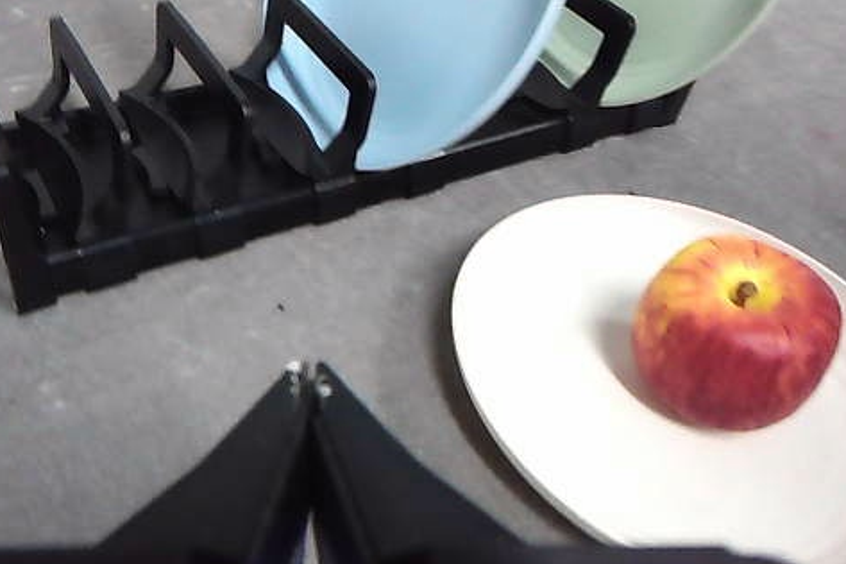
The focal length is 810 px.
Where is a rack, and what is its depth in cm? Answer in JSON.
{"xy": [149, 176], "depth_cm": 40.4}
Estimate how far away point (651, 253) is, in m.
0.404
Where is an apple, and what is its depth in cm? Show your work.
Pixel: (737, 323)
Opposite edges: (685, 421), (778, 251)
Span in the image = √((778 - 685)² + (421 - 251)²) = 194 px
Actual span ≈ 7.6 cm
Depth = focal length × actual span / span in the image = 810 × 7.6 / 194 = 31.7 cm
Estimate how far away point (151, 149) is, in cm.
42.0
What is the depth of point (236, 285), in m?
0.380
